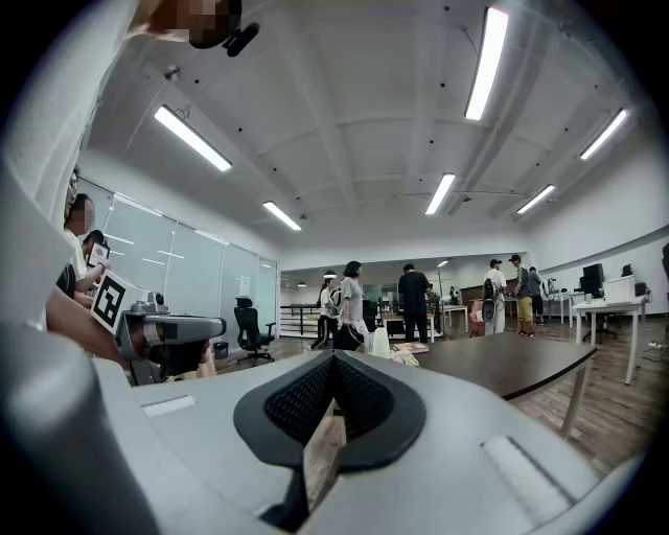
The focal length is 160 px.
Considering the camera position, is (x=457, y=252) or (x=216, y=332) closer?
(x=216, y=332)

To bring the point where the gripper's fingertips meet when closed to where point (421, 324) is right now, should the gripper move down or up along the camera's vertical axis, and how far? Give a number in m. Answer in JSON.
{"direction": "down", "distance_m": 0.907}

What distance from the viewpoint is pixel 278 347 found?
338.1cm

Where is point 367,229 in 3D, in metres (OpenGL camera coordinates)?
(0.935, 1.162, -4.382)

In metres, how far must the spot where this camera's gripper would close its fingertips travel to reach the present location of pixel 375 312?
3.06

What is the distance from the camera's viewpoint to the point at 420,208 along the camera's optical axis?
13.074ft

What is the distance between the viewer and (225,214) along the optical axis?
3030mm

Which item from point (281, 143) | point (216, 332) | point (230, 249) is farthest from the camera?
point (230, 249)

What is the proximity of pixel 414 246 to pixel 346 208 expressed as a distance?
6.981 feet

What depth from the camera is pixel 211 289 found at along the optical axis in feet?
8.38

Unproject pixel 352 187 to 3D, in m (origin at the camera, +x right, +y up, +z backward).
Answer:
(0.412, 1.880, -3.346)

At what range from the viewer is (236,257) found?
3.22 meters

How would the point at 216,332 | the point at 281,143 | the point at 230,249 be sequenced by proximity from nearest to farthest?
1. the point at 216,332
2. the point at 281,143
3. the point at 230,249

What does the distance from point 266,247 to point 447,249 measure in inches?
198.49

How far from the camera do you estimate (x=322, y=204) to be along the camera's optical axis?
13.281ft

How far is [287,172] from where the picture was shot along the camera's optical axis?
292.5 cm

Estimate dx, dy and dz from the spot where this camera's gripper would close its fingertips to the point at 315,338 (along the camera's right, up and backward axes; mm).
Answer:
(-559, -1922, -4250)

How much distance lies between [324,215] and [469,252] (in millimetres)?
4266

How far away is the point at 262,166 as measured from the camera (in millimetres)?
2610

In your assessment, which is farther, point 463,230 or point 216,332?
point 463,230

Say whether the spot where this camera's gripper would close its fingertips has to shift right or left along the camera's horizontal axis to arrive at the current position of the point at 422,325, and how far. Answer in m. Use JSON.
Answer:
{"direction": "right", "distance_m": 1.560}

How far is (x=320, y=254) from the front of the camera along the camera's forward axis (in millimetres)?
4613

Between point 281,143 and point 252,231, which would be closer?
point 281,143

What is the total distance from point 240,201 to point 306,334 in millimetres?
4111

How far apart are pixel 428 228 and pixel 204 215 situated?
17.666ft

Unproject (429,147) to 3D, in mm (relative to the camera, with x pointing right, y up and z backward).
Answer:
(1684, 2184, -2155)

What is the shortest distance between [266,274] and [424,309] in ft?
12.88
